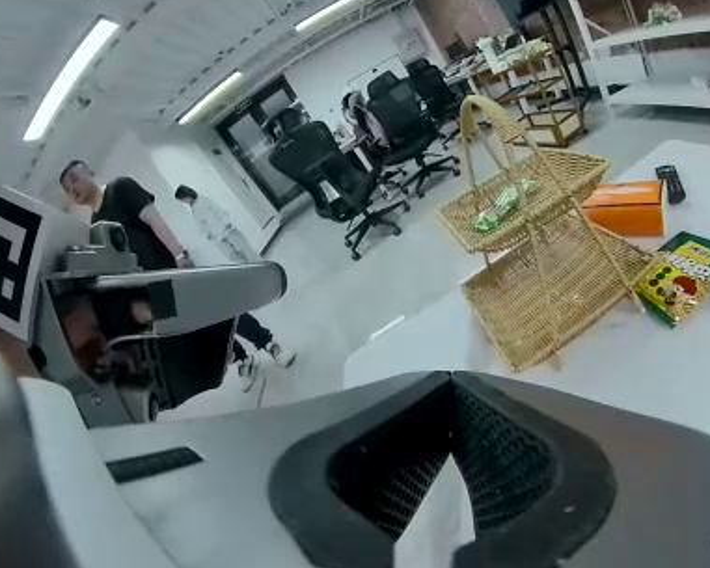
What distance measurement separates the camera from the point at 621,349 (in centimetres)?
26.1

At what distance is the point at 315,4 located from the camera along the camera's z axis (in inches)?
121.78

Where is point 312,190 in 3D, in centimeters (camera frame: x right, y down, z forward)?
(-33.7, -67.0, 207.9)

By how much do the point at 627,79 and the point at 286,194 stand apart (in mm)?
5637

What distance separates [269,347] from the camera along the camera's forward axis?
1.895 metres

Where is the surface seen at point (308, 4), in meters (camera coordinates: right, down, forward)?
(-1.037, -3.927, 3.101)

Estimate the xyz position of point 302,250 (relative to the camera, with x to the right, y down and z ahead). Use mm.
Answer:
(-655, -405, 3645)

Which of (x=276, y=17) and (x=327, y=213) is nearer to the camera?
(x=327, y=213)

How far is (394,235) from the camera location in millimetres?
2223

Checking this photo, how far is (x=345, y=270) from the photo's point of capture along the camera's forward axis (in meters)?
2.334

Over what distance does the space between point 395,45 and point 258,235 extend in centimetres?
425.8

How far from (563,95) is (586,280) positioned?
3147 millimetres

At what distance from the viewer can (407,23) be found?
12.414 feet

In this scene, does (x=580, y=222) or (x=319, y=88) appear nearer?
(x=580, y=222)

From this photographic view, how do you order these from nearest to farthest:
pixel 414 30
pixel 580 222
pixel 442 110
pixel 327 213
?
pixel 580 222 < pixel 327 213 < pixel 442 110 < pixel 414 30

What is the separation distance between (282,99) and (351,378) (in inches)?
221.62

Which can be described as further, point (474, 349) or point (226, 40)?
point (226, 40)

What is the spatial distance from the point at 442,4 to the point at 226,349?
560.2 cm

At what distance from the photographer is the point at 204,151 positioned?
16.037 ft

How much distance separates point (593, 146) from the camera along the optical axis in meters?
1.211

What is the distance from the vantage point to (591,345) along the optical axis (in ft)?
0.977

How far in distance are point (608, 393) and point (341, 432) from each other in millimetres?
354

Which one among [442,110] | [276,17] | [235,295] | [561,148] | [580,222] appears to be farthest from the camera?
[276,17]
